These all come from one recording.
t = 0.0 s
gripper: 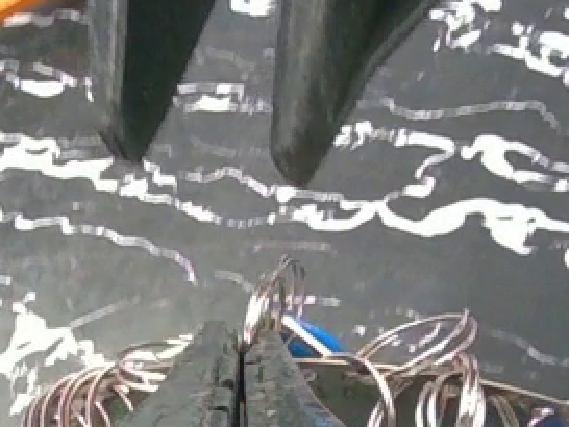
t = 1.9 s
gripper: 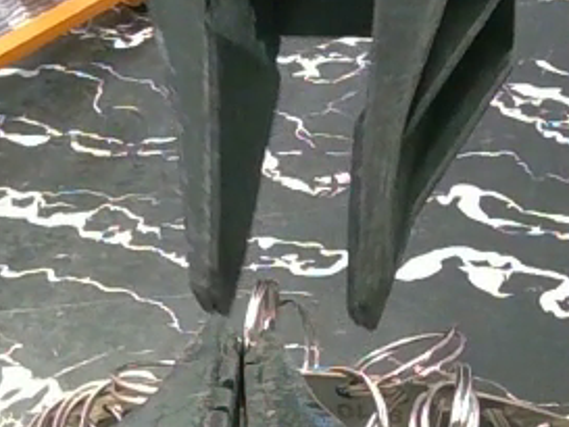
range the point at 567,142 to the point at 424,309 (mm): 123
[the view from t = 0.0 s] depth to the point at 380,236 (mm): 368
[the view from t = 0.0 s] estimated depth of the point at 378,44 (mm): 163
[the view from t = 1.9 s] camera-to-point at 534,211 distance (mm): 394
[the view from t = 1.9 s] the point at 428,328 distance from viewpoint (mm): 353
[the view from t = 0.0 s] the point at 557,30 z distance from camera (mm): 453
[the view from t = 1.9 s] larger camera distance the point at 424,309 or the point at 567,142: point at 567,142
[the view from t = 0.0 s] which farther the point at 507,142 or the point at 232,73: point at 232,73
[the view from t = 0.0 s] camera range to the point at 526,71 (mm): 432
